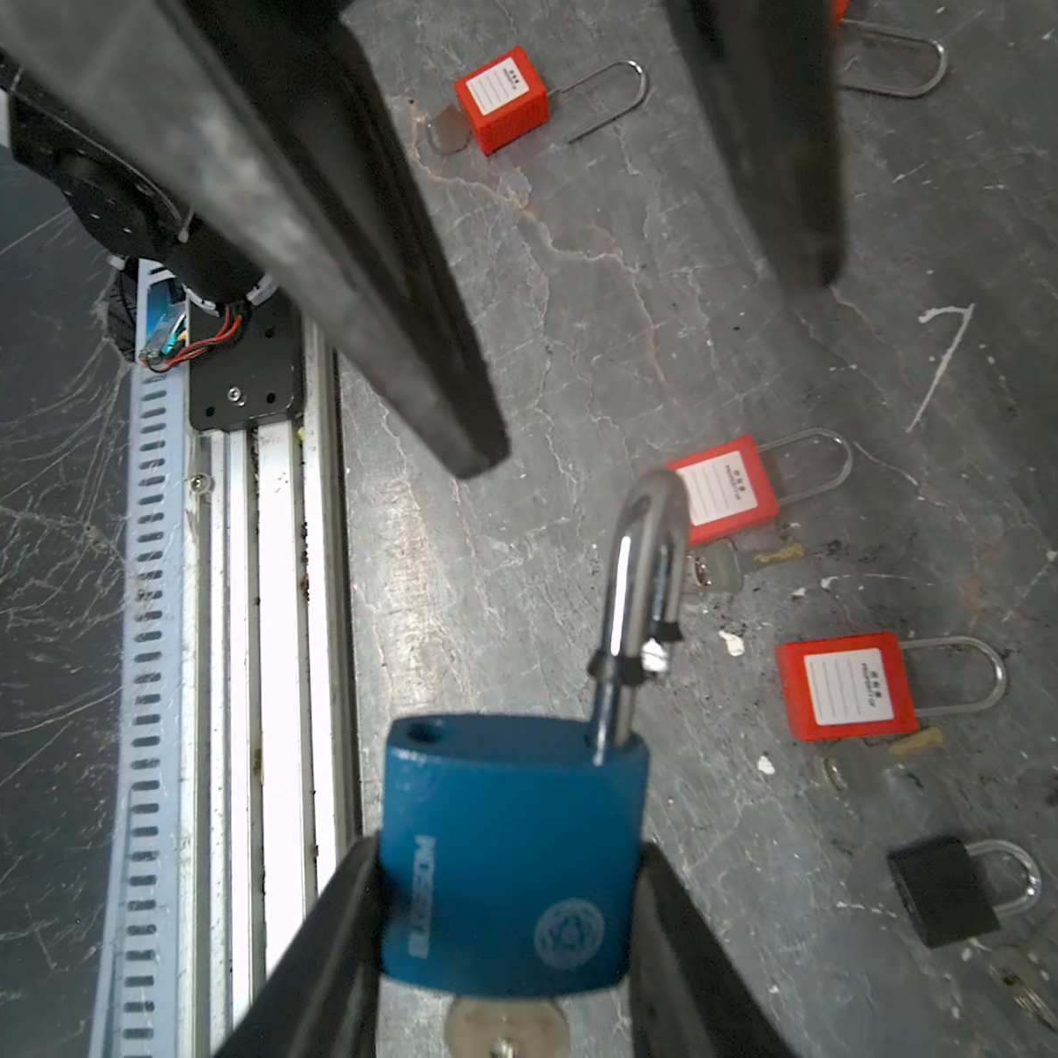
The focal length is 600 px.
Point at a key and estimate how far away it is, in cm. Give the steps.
Position in the image: (505, 1026)
Endpoints: (443, 1028), (569, 1028)
Span in the image = 569 - 443 = 126 px
Real span ≈ 2.0 cm
Distance from the camera = focal length * real span / span in the image = 600 * 2.0 / 126 = 9.5 cm
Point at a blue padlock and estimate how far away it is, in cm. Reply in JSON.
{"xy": [510, 851], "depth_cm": 8.1}
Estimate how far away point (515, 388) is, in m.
0.330
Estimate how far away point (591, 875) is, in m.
0.083
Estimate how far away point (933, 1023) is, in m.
0.239
